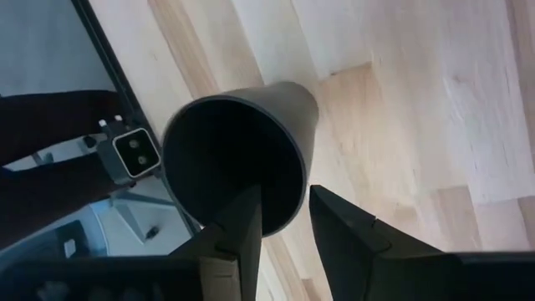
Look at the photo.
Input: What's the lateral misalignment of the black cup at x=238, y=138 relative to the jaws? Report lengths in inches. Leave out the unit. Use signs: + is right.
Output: -1.2
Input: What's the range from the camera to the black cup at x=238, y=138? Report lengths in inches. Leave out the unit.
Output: 8.0
